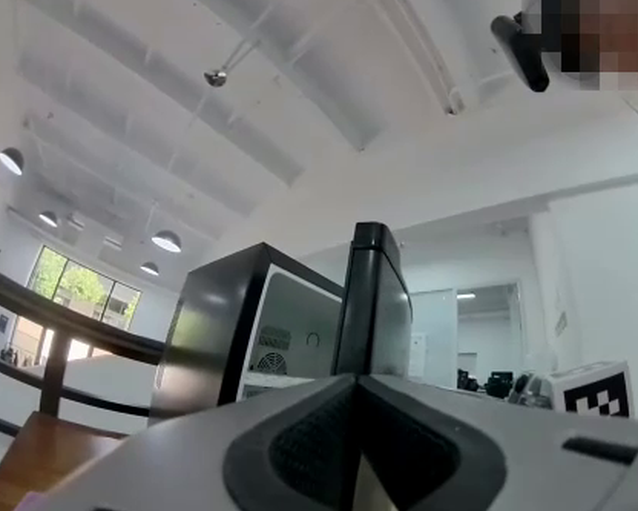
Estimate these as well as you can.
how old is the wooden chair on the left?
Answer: Can't tell its age from a photo.
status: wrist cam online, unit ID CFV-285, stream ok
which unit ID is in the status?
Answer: The unit ID is CFV-285.
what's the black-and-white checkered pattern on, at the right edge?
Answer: a white box-like object
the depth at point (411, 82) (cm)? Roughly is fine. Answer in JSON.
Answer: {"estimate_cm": 191}
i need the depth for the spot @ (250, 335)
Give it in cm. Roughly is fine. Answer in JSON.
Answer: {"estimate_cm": 29}
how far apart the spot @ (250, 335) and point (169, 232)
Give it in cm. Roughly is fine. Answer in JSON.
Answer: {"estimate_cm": 430}
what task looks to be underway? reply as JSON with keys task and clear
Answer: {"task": "unknown, the camera is tilted up and no object is clearly being handled", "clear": false}
